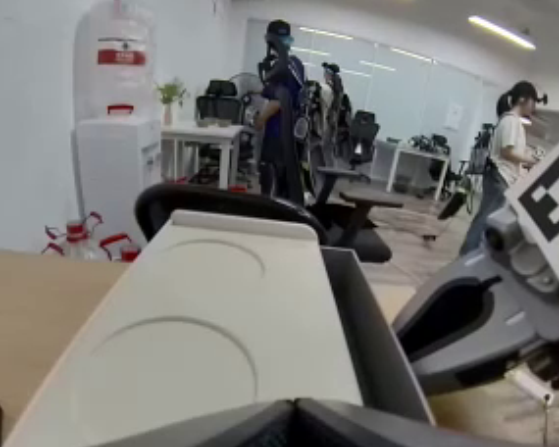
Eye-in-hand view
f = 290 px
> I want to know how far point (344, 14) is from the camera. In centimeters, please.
402 cm
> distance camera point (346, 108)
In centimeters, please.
400 cm
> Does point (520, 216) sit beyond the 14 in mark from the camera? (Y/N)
N
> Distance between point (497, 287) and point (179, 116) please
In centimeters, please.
214 cm
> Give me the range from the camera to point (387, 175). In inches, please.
184 in
